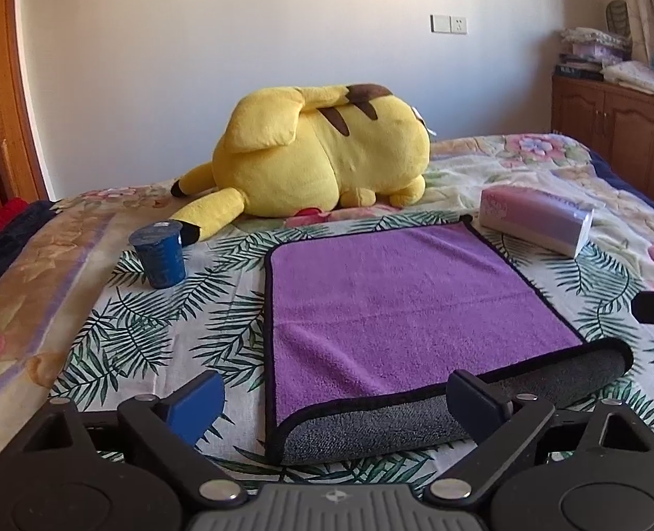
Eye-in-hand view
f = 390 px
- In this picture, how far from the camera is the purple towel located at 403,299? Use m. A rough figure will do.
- Estimated at 0.38 m.
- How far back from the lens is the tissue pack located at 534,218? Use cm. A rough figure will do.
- Around 46 cm.
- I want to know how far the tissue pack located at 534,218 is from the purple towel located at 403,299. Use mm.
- Roughly 233 mm in a straight line.
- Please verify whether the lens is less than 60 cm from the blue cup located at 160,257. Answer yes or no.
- yes
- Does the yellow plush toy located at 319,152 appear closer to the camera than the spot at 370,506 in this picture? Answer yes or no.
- no
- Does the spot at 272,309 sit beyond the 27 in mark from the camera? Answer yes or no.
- no
